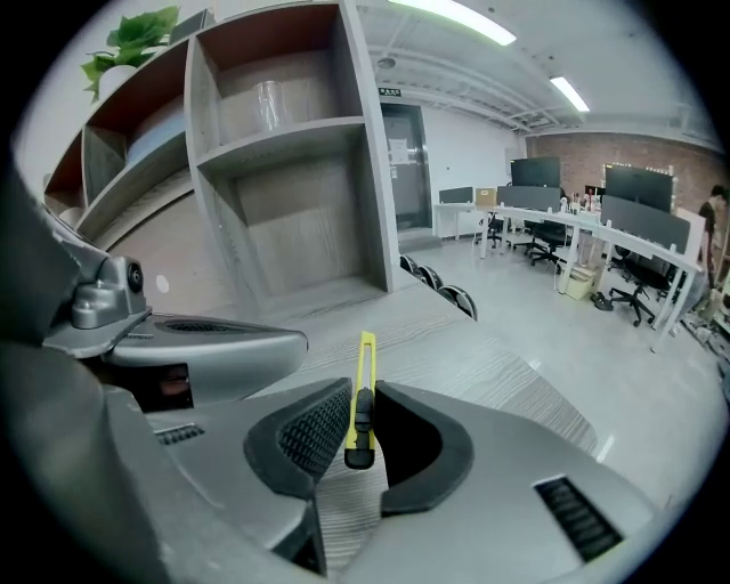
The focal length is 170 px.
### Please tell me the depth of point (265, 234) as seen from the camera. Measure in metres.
roughly 0.325 m

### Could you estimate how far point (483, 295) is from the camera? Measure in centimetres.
roughly 144.4 cm

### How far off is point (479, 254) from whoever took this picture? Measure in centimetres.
roughly 237.4 cm

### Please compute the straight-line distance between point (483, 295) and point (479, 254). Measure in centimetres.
roughly 130.2 cm

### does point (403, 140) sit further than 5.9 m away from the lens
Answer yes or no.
no

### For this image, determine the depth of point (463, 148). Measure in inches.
roughly 97.8 in

